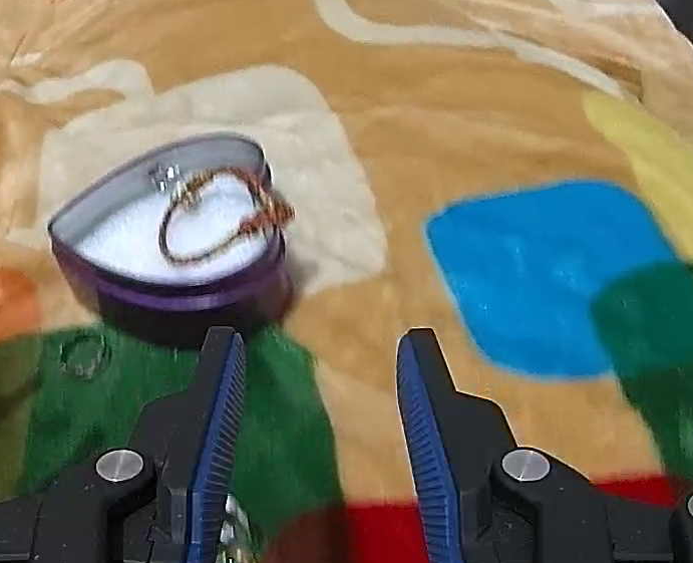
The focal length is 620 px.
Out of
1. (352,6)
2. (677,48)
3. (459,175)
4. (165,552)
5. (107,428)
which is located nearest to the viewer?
(165,552)

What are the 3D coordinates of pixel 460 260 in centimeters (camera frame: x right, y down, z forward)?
(4.6, -0.8, 24.8)

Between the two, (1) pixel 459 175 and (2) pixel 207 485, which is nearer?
(2) pixel 207 485

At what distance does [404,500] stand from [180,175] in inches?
7.03

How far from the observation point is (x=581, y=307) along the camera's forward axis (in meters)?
0.226

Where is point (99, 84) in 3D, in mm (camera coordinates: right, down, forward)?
(-153, -119, 350)

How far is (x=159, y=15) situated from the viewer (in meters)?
0.365

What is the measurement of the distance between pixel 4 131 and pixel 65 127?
0.131 feet

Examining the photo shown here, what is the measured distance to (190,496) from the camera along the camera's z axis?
0.077m

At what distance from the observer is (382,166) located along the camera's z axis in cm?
28.9

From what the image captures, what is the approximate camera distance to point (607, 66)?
44.2 cm

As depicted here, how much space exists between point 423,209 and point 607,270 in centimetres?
8.4

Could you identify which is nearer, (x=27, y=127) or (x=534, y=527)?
(x=534, y=527)

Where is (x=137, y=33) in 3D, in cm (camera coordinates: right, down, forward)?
(-13.5, -15.8, 36.1)

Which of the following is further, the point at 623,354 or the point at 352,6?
the point at 352,6

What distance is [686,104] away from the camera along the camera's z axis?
0.450 m

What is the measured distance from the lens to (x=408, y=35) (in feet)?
1.150

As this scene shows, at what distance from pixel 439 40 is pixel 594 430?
251mm

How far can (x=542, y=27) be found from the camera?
0.496m

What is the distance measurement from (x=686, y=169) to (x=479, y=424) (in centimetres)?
25.5

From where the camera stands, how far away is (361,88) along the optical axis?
0.329 metres

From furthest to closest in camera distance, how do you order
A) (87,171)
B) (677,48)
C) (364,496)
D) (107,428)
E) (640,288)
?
(677,48) → (87,171) → (640,288) → (107,428) → (364,496)

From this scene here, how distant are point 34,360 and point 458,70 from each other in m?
0.264
